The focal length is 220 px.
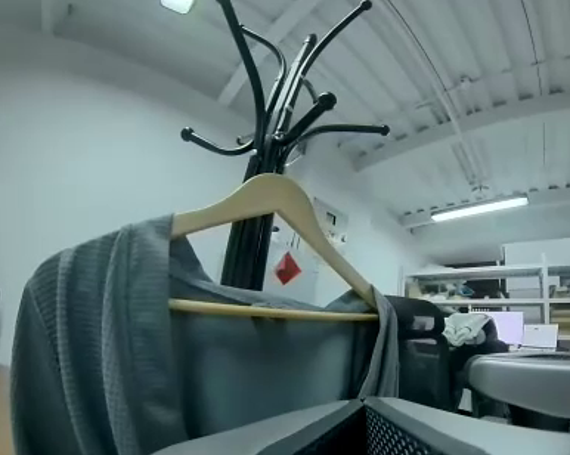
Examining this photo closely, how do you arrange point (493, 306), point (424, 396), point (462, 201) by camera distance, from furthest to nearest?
point (462, 201) > point (493, 306) > point (424, 396)

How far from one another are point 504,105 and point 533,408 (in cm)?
223.1

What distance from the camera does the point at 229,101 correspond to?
188.3cm

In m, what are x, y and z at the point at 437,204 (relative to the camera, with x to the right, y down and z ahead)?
(2.136, -0.431, 2.744)

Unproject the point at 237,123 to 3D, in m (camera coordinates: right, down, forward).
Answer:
(-0.432, -0.894, 1.975)

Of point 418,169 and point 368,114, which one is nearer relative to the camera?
point 368,114

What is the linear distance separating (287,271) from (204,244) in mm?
684

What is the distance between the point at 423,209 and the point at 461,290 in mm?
1366

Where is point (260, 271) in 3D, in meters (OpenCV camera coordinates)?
(-0.033, 0.056, 0.294)

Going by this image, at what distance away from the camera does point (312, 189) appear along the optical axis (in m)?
2.025

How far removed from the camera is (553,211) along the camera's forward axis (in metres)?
1.660

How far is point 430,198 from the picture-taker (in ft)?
8.826

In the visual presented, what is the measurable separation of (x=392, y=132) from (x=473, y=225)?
6.793ft

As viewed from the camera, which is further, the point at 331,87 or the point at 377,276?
the point at 377,276

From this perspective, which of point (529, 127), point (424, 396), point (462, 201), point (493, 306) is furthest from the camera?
point (462, 201)

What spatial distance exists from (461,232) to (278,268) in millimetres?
3089

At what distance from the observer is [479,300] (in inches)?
69.12

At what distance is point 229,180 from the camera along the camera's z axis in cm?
182.9

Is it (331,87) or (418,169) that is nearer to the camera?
(331,87)

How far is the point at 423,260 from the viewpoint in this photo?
10.855 feet

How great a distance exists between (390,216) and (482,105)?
1889mm

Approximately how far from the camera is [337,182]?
87.96 inches

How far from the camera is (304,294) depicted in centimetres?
132.2
